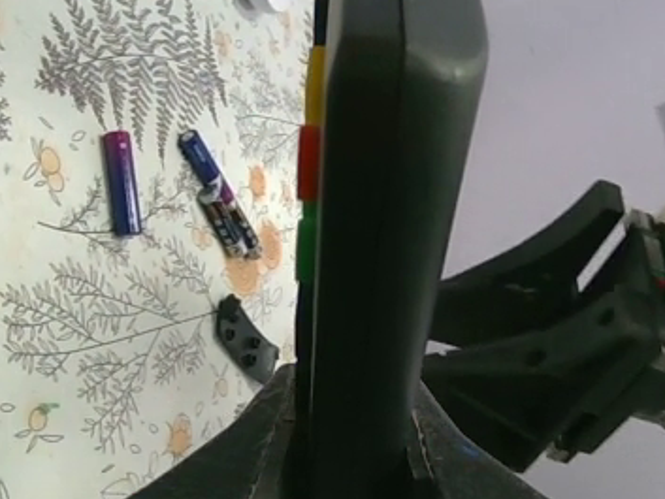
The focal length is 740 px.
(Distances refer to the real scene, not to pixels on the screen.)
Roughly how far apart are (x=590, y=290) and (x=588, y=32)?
531 millimetres

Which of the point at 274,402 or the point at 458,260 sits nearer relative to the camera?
the point at 274,402

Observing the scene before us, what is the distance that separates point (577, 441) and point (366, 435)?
0.246 metres

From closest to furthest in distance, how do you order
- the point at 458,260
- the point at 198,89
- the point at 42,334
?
the point at 42,334
the point at 198,89
the point at 458,260

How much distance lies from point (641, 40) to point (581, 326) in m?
0.570

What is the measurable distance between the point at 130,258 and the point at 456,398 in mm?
149

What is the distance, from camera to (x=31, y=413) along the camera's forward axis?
0.248 m

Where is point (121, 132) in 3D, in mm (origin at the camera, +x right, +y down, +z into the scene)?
(-86, -47, 307)

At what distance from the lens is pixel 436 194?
63mm

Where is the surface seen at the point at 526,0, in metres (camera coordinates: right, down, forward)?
(0.202, -0.258, 0.777)

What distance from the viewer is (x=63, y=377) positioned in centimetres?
26.5

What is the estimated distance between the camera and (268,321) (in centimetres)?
43.6

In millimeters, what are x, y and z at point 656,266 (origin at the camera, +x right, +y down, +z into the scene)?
(122, 6, 274)

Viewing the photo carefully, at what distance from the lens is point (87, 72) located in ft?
1.002

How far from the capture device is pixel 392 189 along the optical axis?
0.205ft

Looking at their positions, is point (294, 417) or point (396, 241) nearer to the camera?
point (396, 241)

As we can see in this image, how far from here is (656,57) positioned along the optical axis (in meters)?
0.733

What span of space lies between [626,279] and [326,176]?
24.5 cm

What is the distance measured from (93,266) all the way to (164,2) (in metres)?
0.150

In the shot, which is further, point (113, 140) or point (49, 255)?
point (113, 140)

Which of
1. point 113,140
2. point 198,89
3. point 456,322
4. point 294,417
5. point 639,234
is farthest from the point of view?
point 198,89

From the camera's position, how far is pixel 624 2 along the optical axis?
2.442ft

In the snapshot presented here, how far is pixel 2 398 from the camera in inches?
9.34
